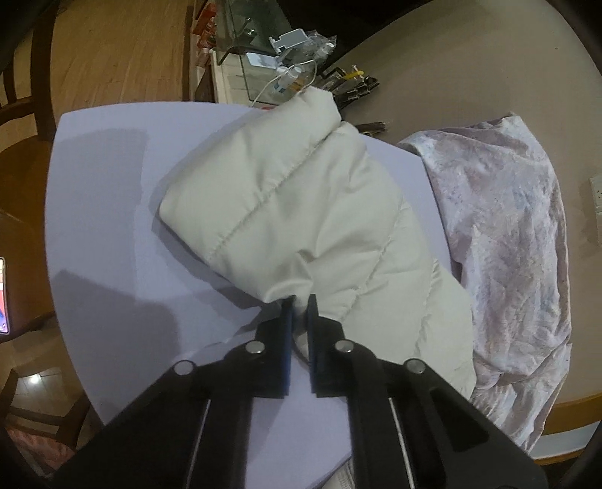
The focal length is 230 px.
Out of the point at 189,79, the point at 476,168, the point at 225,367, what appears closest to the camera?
the point at 225,367

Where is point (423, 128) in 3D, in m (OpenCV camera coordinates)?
(0.336, -0.316, 0.496)

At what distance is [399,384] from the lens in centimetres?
6.2

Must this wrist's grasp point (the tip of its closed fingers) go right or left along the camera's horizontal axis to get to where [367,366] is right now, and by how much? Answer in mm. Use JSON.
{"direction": "right", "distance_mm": 23}

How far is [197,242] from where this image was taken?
0.330ft

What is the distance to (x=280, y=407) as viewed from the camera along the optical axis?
0.123m

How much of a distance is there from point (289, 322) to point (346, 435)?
14.7 cm

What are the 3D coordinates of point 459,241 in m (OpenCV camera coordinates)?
(0.275, -0.008, 0.324)

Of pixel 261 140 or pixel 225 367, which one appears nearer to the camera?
pixel 225 367

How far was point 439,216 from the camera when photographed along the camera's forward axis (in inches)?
12.95

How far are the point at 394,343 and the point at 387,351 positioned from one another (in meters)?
0.010

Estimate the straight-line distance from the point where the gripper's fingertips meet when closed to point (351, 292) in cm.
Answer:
3.6

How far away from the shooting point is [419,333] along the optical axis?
0.602ft

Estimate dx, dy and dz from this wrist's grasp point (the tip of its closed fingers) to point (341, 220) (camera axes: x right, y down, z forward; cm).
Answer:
(2.7, -5.1, 0.9)

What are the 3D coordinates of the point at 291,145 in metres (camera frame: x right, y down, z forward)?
(-0.004, -0.058, 0.123)

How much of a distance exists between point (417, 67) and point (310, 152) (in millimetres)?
638

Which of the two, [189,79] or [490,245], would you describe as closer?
[490,245]

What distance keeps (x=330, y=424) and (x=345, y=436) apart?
0.030 m

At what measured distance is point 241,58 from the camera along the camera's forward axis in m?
0.440

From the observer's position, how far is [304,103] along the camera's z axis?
5.18 inches

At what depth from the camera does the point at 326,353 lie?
0.252 feet

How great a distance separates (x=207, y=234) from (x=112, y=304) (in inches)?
2.48

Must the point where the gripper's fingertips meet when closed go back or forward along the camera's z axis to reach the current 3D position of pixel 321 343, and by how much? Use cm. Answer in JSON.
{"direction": "back", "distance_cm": 4.9}

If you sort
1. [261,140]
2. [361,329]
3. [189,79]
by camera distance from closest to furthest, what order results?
1. [261,140]
2. [361,329]
3. [189,79]

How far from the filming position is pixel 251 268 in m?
0.109

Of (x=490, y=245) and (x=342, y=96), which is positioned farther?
(x=342, y=96)

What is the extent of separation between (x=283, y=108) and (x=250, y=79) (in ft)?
1.564
